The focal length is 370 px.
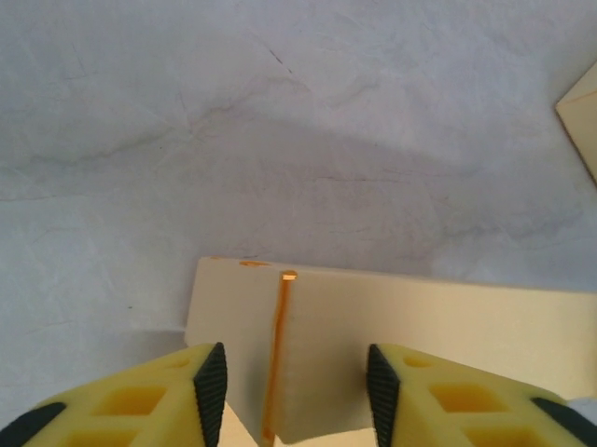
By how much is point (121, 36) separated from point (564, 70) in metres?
0.346

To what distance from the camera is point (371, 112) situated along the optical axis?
0.231 metres

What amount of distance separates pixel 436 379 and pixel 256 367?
0.046 metres

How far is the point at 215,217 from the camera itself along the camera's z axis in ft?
0.619

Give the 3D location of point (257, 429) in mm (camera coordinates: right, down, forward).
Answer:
(-9, 50, 88)

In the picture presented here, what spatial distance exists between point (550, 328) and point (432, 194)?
121 mm

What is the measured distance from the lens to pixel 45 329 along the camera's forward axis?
15.7cm

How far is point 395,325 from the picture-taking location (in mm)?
104

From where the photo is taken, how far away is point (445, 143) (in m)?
0.252

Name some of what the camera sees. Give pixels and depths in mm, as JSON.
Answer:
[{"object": "box", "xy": [420, 321], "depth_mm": 108}]

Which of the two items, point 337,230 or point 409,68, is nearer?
point 337,230

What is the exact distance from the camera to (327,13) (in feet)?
0.740

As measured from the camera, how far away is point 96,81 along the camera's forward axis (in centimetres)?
17.3

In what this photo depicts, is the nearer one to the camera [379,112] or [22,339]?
[22,339]

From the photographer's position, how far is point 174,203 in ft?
0.597

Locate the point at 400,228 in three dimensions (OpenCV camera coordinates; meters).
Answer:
(0.068, 0.002, 0.232)

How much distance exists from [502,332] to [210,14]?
205 millimetres

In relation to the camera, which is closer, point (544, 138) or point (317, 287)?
point (317, 287)
